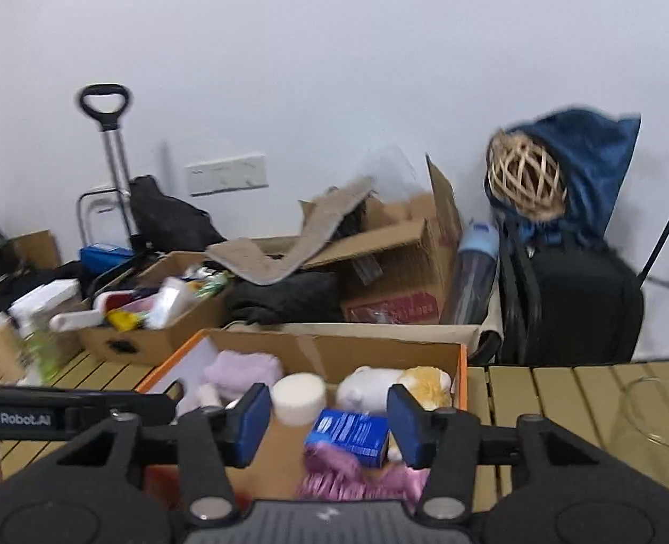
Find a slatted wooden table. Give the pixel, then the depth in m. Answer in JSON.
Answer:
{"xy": [558, 394], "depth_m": 0.392}

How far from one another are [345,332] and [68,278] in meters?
0.887

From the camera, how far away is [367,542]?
4.5 cm

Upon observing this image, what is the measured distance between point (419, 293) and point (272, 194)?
59.3 cm

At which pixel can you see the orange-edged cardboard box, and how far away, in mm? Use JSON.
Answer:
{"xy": [462, 368], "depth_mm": 359}

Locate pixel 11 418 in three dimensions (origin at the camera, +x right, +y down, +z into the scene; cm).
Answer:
(-13.0, 5.6, 11.0)

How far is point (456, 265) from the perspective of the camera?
629mm

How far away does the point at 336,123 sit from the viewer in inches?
38.05

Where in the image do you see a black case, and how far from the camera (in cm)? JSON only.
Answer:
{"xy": [574, 304], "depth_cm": 59.7}

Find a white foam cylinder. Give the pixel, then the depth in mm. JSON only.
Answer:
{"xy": [300, 397], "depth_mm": 408}

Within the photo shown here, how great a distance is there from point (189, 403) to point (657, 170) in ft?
3.920

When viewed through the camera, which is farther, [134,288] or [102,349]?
[134,288]

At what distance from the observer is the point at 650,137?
76.1 centimetres

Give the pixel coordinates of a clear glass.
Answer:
[664, 421]

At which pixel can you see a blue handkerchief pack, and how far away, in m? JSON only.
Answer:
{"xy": [350, 433], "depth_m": 0.353}

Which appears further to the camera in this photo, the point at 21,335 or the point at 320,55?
the point at 320,55

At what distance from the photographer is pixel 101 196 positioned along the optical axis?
119.2 centimetres

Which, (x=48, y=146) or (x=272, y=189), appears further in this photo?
(x=48, y=146)

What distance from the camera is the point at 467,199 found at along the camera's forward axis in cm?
95.8

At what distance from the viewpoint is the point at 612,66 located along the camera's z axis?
728 millimetres

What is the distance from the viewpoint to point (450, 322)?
58.0cm

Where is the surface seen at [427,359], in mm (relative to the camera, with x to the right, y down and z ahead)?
(101, 93, 414)

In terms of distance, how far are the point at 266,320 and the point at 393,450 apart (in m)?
0.300
